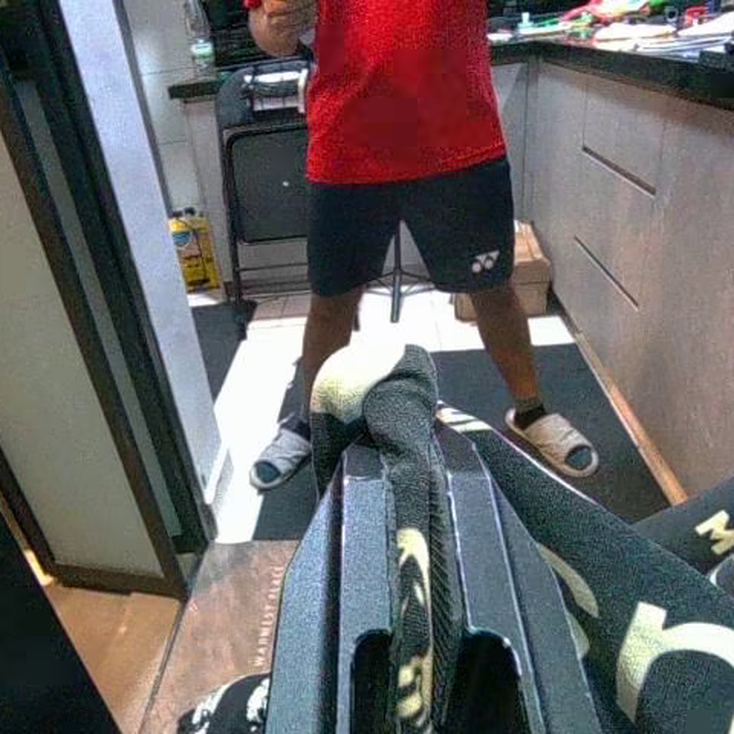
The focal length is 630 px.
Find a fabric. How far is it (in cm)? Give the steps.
Position in the image: (477, 251)
Edge pixels: (307, 241), (513, 222)
Span in the image = √((513 - 307)² + (241 - 222)²) = 207 px
Actual span ≈ 38.3 cm
Depth = focal length × actual span / span in the image = 630 × 38.3 / 207 = 116.6 cm
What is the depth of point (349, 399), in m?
0.103
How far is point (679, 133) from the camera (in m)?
1.094
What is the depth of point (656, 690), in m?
0.083
